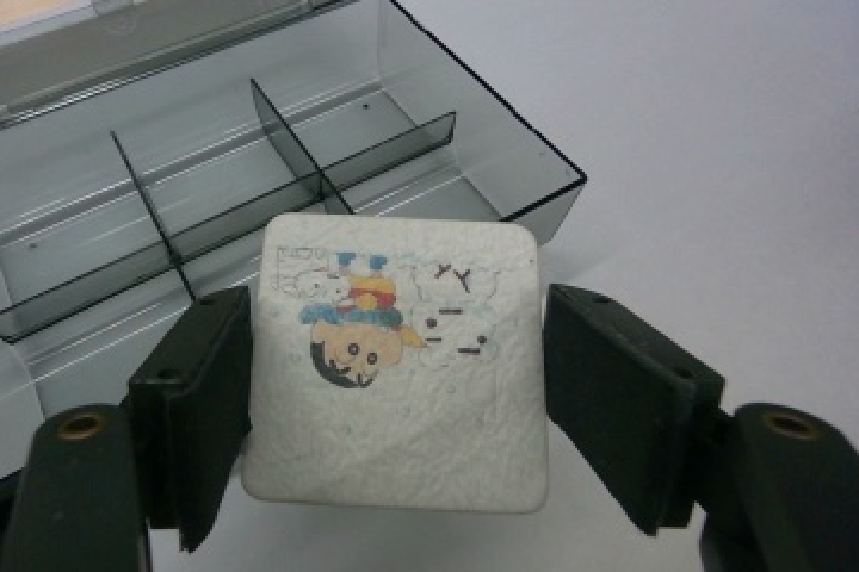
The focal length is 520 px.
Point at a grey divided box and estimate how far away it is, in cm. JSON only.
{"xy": [130, 127], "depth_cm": 20.5}
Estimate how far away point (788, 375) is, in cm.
17.3
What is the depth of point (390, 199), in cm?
21.1
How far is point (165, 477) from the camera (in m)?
0.07
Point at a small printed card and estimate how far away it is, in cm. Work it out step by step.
Position in the image: (399, 389)
Edge pixels: (393, 507), (407, 221)
Span in the image = √((407 - 393)² + (507 - 221)²) = 286 px
Real span ≈ 5.0 cm
Distance = focal length × real span / span in the image = 520 × 5.0 / 286 = 9.1 cm
